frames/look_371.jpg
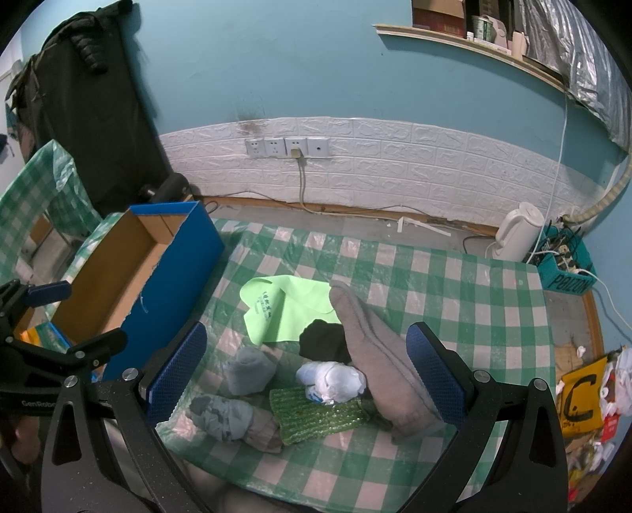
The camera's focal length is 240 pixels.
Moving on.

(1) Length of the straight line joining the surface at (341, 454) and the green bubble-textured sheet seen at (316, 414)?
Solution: 6.1 centimeters
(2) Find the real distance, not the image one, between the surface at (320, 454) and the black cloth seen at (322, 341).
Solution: Straight line: 14.3 centimeters.
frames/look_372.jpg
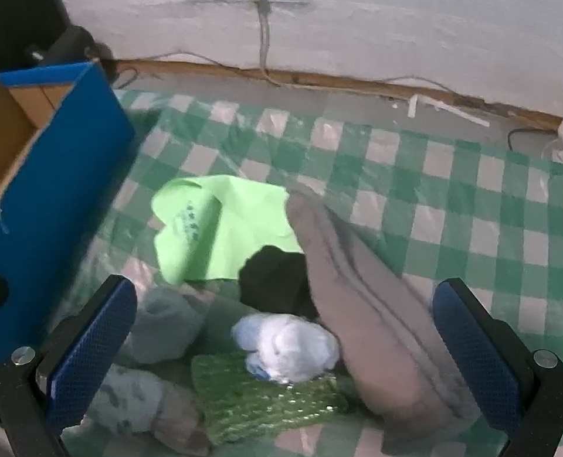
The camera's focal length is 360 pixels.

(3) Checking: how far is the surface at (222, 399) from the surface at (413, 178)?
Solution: They're about 26.5 centimeters apart.
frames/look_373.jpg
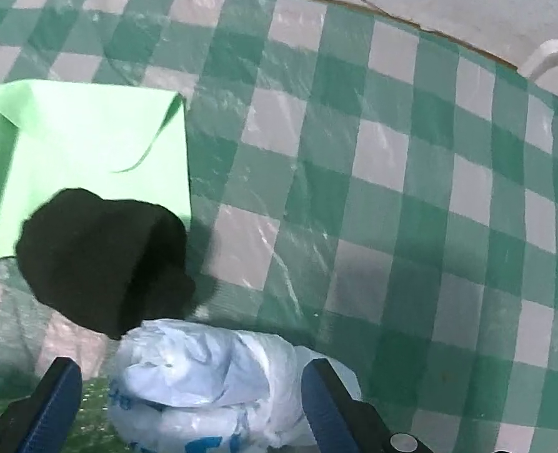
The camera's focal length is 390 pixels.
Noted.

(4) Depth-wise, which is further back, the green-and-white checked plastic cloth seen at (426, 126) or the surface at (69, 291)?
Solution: The green-and-white checked plastic cloth seen at (426, 126), I'd say.
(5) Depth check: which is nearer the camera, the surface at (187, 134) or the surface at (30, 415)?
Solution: the surface at (30, 415)
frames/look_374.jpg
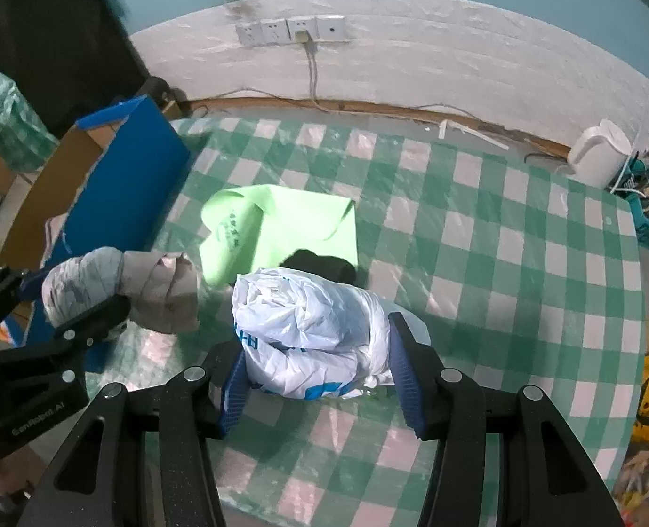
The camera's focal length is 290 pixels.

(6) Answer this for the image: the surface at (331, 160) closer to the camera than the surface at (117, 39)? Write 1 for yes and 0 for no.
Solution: 1
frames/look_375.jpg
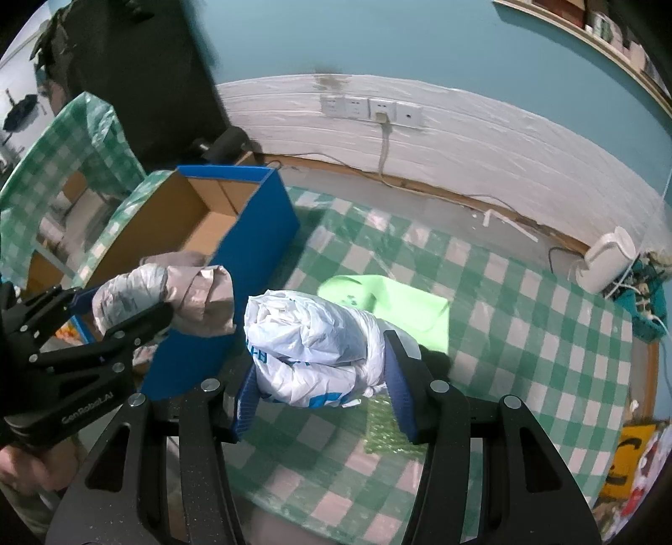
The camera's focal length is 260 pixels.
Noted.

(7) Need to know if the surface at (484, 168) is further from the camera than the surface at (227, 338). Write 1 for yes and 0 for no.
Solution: 1
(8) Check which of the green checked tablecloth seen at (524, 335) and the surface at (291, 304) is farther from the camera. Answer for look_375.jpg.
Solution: The farther one is the green checked tablecloth seen at (524, 335).
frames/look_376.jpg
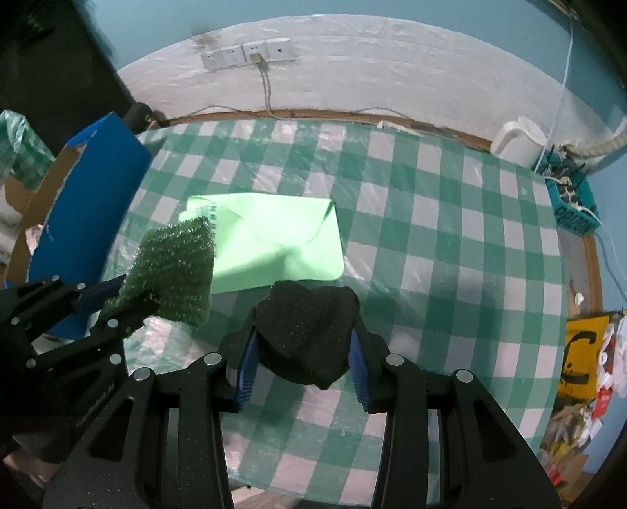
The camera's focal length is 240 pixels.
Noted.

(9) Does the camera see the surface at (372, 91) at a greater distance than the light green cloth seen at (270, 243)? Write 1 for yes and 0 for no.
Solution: 1
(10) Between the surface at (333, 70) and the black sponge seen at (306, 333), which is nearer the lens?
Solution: Pretty sure it's the black sponge seen at (306, 333).
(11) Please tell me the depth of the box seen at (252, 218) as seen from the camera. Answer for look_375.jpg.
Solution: Somewhere near 27.2 centimeters.
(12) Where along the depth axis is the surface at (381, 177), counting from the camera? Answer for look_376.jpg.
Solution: Approximately 25.0 centimeters.
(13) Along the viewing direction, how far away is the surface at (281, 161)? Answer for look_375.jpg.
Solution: About 108.0 centimeters from the camera.
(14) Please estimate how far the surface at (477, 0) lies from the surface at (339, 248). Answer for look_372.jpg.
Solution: The distance is about 73.1 centimeters.
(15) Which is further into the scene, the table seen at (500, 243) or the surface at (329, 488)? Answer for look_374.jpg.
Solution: The table seen at (500, 243) is the more distant one.
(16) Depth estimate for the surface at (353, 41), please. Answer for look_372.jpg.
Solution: Roughly 79.7 centimeters from the viewpoint.
